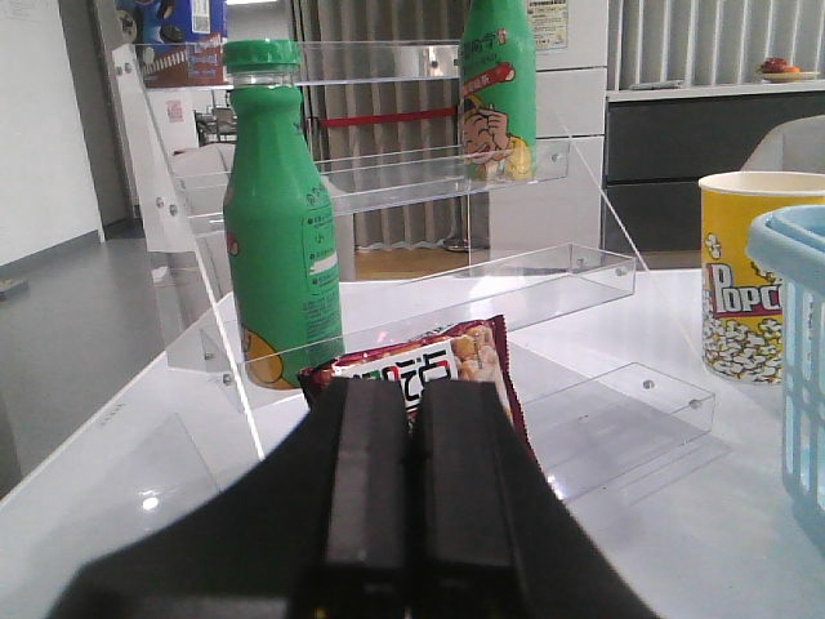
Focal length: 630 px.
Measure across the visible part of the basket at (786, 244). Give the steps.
Actual span ≈ 18.0 cm
Edges: (785, 208), (785, 486)
Span in pixels = 486 - 208 = 278 px
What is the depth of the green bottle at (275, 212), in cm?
36.8
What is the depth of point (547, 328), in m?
0.747
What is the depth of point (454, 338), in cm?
39.9
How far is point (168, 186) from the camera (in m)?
0.438
